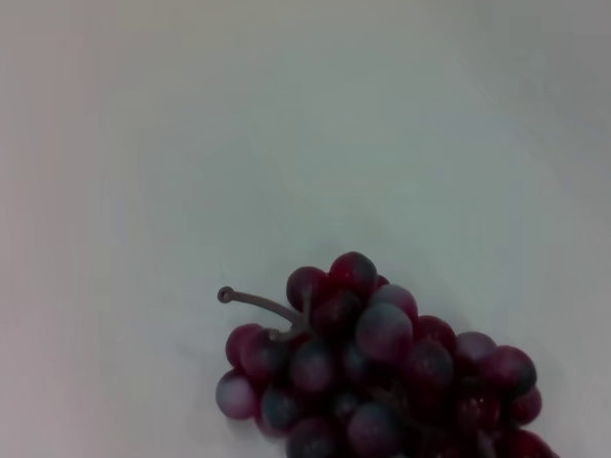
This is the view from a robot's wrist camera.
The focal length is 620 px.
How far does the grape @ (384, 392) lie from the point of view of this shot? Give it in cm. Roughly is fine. 20
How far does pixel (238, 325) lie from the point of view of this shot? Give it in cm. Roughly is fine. 26
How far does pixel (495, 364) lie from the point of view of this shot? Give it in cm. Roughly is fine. 20
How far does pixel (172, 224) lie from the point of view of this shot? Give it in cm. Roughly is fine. 28
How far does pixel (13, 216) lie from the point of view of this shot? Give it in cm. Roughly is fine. 29
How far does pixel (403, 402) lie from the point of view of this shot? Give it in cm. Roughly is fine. 20
